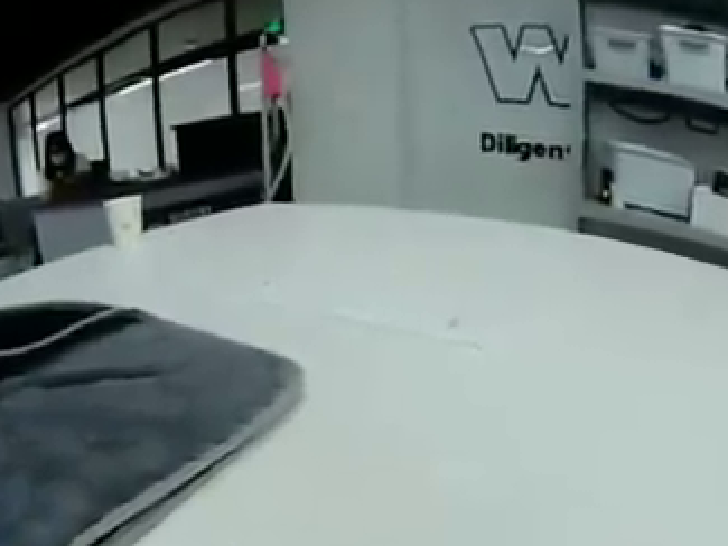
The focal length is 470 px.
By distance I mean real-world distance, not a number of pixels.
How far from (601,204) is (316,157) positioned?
63.60 inches

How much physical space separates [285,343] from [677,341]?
351mm

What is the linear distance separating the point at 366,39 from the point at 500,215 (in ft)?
4.123

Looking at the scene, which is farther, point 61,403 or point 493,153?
point 493,153

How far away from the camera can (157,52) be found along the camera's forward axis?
405.1 centimetres

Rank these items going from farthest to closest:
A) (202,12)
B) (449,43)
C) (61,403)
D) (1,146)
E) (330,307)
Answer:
(1,146) > (202,12) > (449,43) > (330,307) > (61,403)

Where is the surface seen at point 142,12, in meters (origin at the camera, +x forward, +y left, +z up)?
(3.808, 2.010, 2.720)

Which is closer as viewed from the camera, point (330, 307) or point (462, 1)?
point (330, 307)

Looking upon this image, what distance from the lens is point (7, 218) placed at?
4567 mm

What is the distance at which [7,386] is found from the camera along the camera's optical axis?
25.7 centimetres

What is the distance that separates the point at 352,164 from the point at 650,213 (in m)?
1.632

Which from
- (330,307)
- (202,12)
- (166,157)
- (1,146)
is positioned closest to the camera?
(330,307)

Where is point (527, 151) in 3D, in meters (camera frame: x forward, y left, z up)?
(2.423, -0.884, 0.692)

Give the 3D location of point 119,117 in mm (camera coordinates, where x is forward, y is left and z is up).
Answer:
(4498, 2540, 1836)

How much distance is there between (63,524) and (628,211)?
207.9 cm

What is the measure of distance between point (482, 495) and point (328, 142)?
8.898 ft

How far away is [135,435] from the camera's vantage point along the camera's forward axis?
0.213m

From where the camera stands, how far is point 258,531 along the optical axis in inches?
6.50

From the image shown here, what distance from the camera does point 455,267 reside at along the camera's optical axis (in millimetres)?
565

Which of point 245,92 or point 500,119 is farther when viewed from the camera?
point 245,92

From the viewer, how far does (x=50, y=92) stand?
492.0 cm

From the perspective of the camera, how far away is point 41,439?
0.666 feet

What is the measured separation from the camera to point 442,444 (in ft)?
0.742
